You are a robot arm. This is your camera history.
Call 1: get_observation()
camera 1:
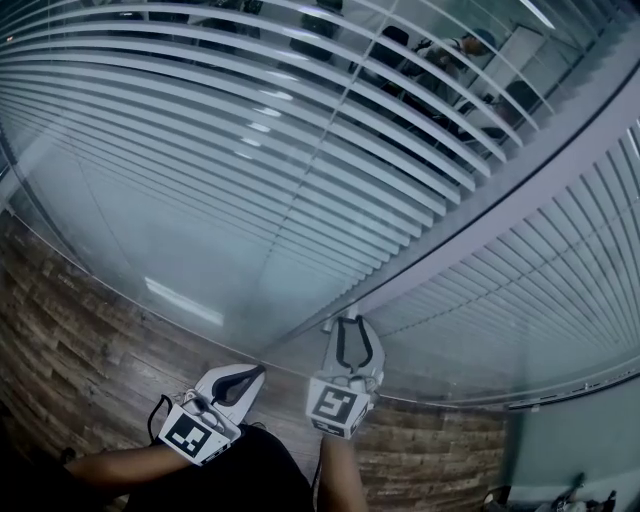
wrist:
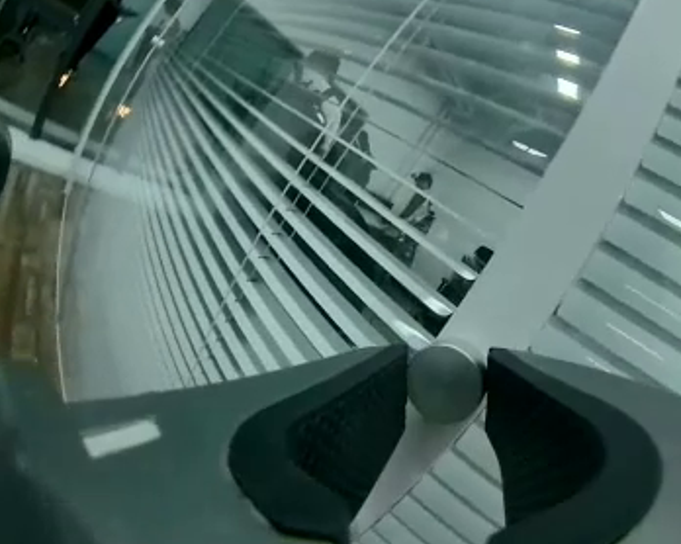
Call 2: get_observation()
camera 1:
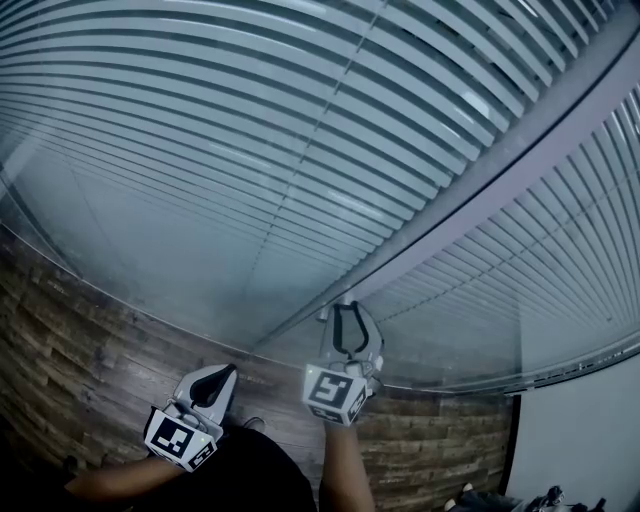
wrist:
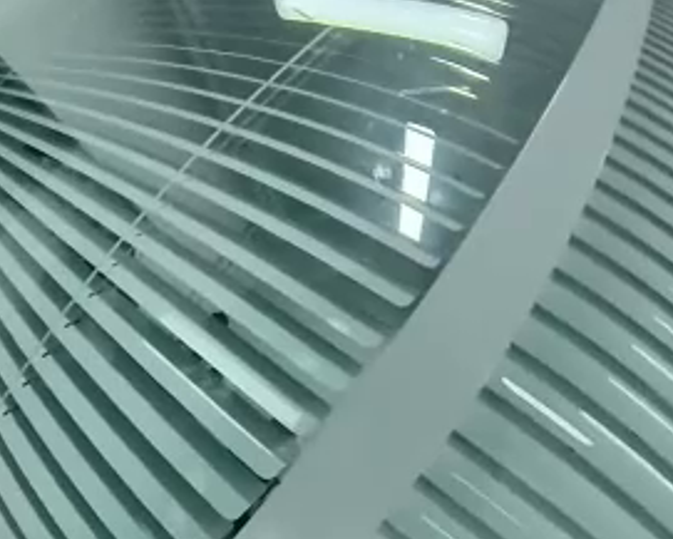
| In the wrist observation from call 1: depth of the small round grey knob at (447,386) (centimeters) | 10.3 |
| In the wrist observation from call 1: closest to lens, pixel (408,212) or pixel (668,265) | pixel (668,265) |
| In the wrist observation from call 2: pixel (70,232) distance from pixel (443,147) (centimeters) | 23.1 |
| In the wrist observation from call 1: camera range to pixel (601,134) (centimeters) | 7.7 |
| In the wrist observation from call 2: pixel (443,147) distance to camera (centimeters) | 20.5 |
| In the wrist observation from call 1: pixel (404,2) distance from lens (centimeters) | 19.2 |
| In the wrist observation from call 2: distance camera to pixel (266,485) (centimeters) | 13.0 |
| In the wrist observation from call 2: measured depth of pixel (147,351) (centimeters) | 16.6 |
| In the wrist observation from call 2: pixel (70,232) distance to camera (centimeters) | 21.6 |
